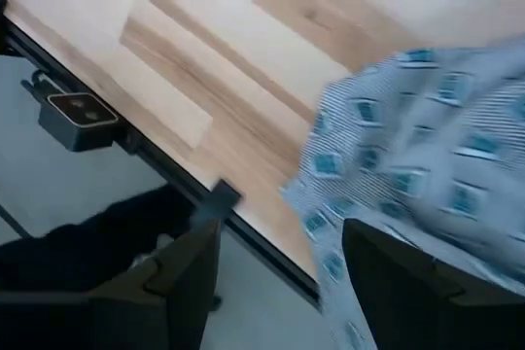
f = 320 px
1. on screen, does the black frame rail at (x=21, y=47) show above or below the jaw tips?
Above
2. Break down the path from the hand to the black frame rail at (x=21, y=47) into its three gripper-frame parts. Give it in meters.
Left 0.244 m, up 0.068 m and forward 0.246 m
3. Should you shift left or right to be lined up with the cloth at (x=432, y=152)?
Right
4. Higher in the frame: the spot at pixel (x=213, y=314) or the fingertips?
The fingertips
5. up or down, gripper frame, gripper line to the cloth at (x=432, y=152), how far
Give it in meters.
Up 0.015 m
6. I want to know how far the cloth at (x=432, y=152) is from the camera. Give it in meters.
~0.146 m
